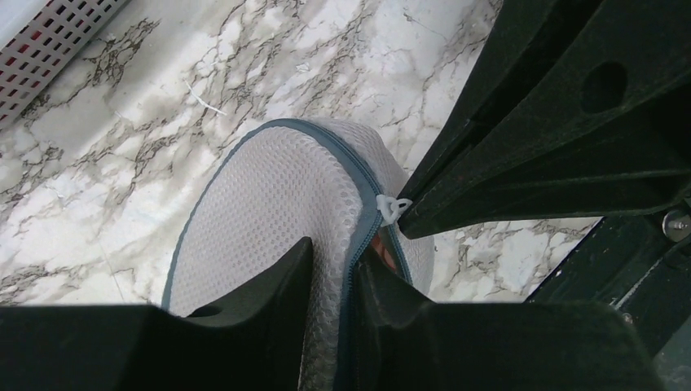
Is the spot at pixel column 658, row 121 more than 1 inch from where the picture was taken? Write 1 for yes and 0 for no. 1
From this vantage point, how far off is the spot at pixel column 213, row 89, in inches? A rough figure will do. Depth: 11 inches.
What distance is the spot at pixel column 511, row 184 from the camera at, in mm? About 99 millimetres.
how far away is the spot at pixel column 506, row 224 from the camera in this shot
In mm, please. The camera is 306 millimetres from the spot at pixel column 506, row 224.
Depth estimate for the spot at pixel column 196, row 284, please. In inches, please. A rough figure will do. About 8 inches from the camera.
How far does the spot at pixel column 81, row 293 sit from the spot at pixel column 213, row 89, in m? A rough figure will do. Estimated: 0.19 metres.
